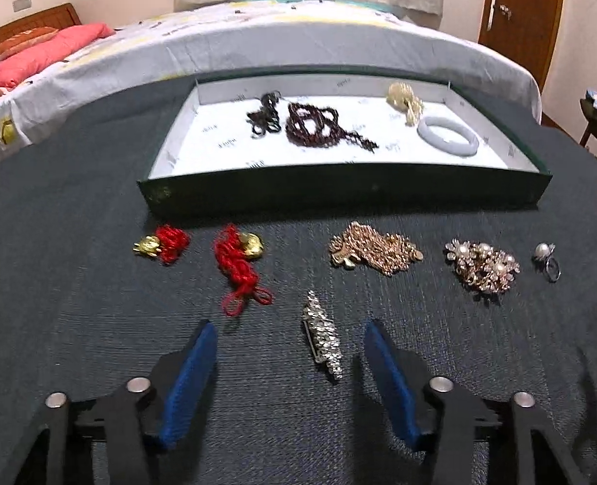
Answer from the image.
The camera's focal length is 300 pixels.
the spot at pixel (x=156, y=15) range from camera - 54 inches
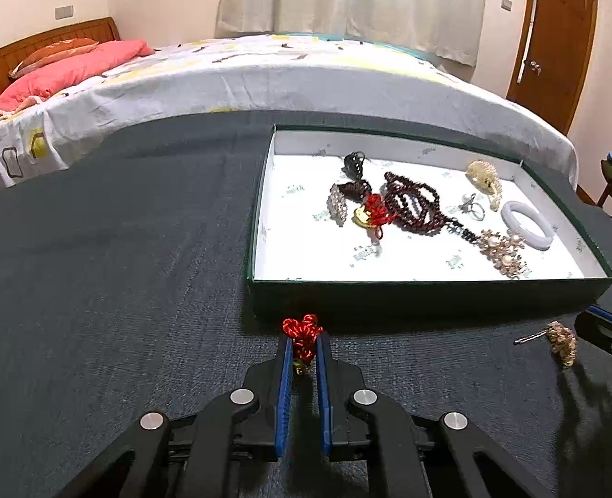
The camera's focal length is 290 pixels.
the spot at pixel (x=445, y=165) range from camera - 12 inches
